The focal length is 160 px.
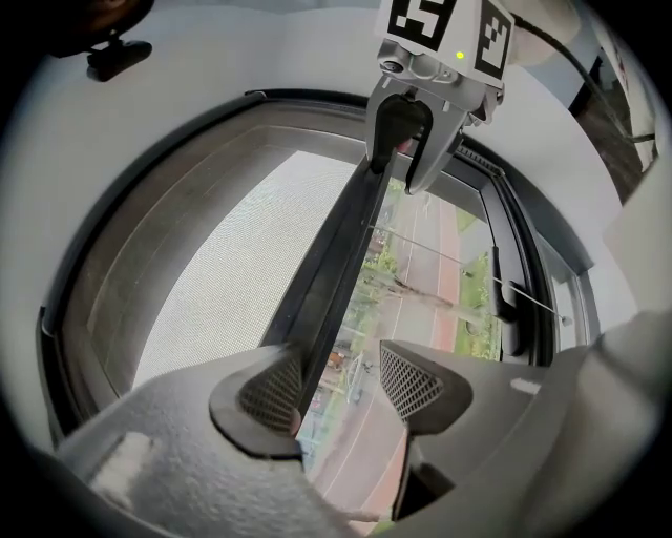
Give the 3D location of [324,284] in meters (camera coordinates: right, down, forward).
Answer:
(-0.009, 0.013, 0.105)

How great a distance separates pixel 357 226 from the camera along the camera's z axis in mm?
123

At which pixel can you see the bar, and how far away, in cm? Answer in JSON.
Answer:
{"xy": [341, 263], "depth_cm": 11.2}

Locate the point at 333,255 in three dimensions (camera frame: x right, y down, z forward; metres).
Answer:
(-0.003, -0.007, 0.112)

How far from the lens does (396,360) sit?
7.8 cm

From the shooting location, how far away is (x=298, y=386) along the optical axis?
84 mm

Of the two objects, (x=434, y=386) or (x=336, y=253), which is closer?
(x=434, y=386)

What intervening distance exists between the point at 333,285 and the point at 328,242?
1.23 inches

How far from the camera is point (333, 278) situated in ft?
0.353

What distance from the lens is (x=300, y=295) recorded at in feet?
0.327

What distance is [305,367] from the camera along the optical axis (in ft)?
0.292

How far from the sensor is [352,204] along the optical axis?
0.127m

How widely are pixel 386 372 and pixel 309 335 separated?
0.183 ft

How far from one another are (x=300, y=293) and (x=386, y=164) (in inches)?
6.04

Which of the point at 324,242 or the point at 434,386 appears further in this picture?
the point at 324,242

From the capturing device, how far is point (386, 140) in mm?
142
